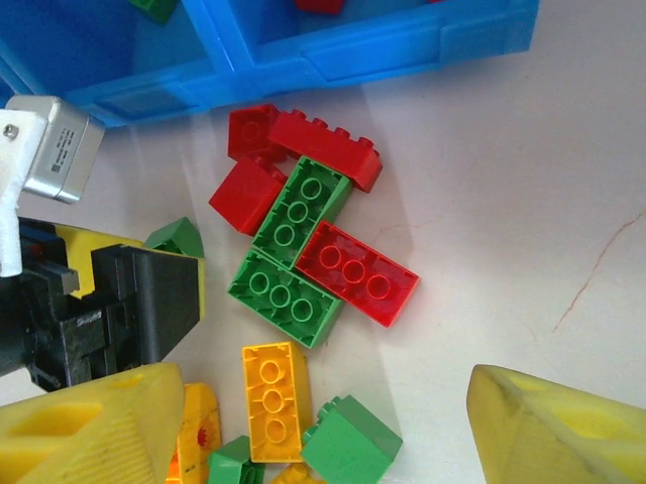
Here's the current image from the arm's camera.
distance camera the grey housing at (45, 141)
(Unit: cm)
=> 16.5 cm, roughly.
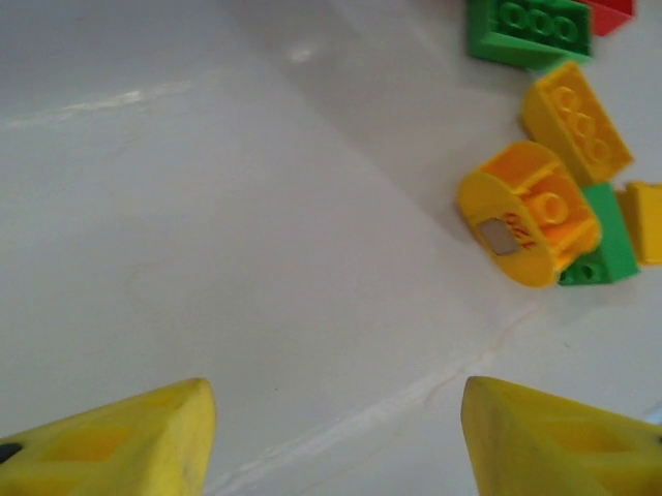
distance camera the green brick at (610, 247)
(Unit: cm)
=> 19.2 cm, roughly.
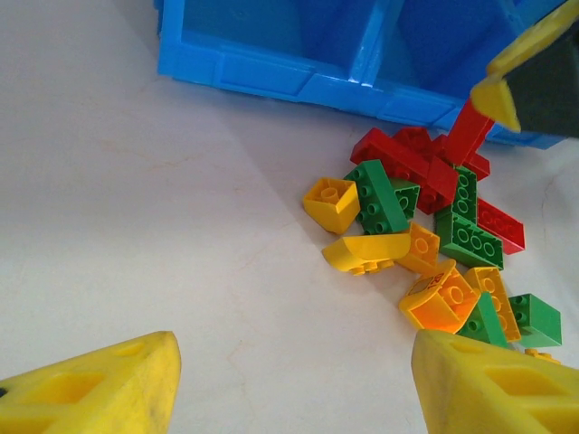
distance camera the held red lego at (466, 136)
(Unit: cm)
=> 27.3 cm, roughly.
